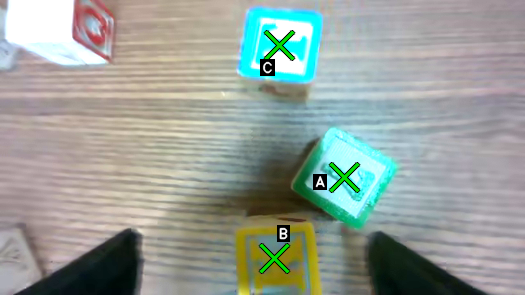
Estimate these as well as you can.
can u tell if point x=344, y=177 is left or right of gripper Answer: right
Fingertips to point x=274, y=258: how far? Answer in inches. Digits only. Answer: 0.4
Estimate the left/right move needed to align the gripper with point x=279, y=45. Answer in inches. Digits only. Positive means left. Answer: -0.3
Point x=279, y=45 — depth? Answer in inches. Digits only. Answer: 4.2
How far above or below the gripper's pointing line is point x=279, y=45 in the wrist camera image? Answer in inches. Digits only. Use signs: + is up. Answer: +2.5
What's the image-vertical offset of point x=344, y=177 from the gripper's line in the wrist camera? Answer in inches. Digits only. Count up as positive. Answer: +0.8
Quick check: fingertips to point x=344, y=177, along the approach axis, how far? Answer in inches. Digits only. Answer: 0.5
